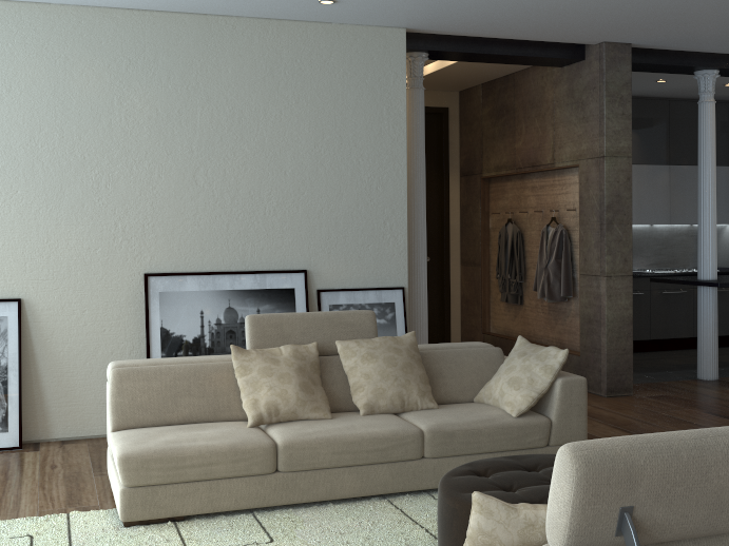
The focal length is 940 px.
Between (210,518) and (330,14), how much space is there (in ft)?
12.3

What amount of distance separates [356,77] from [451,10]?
0.91m

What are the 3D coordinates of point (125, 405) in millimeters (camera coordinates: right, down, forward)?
(-1269, 701, 5009)

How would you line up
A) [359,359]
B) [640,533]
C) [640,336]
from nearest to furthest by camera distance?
[640,533] → [359,359] → [640,336]

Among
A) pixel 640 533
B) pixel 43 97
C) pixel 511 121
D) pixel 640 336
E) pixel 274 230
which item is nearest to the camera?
pixel 640 533

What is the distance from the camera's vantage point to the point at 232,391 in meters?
5.21

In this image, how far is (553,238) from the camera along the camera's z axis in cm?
862

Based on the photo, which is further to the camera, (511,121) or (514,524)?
(511,121)

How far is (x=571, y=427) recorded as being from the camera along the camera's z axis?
5.26 meters

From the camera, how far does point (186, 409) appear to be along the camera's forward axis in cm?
509

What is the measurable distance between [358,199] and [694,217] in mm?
5854

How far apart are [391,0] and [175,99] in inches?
66.4

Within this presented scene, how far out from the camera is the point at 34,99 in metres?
6.35

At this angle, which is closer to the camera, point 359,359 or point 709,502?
point 709,502

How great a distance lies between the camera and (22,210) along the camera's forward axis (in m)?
6.36

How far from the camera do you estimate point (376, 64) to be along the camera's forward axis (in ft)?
23.4

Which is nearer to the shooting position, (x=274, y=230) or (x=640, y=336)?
(x=274, y=230)

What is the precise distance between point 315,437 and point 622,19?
162 inches

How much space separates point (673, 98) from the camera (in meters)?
11.2

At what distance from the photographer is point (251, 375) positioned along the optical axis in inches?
202

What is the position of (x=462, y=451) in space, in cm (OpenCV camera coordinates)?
(53, 96, 504)

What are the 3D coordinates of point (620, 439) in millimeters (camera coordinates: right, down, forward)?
(585, 379, 2139)

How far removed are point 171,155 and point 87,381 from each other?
1682 mm
